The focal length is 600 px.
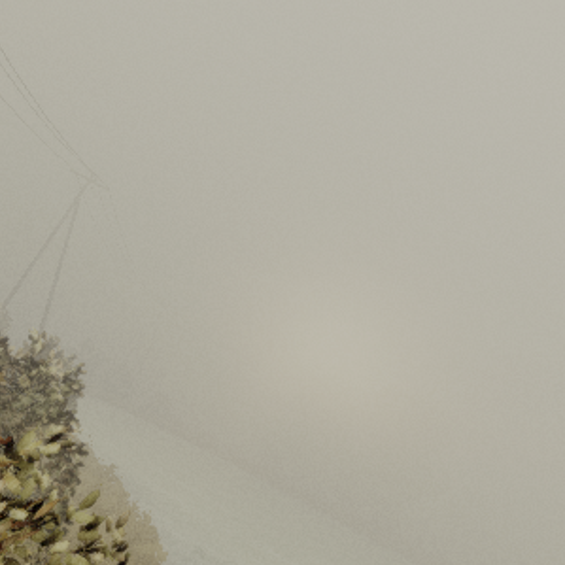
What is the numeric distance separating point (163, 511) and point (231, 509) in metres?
12.0

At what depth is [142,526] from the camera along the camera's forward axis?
1407cm

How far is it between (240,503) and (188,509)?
1289 centimetres

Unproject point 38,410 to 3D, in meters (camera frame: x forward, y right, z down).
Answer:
(8.55, -3.39, 1.70)

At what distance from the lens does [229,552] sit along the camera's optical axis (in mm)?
21067
